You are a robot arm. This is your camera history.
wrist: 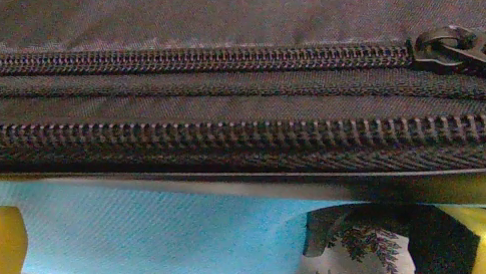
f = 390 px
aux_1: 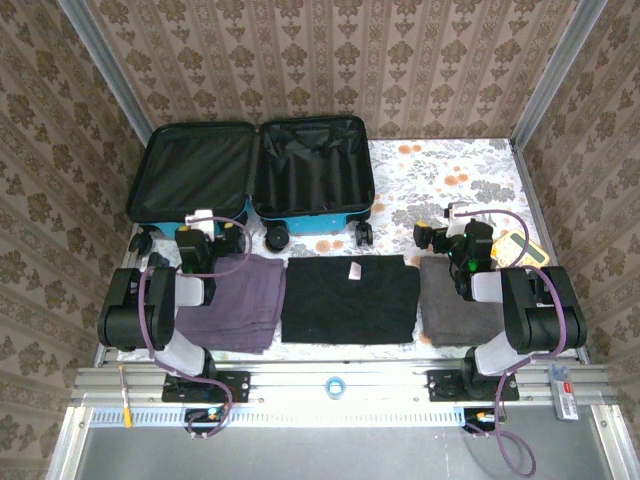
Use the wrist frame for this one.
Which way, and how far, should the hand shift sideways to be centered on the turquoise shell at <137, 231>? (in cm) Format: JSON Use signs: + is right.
{"right_cm": -2.2}
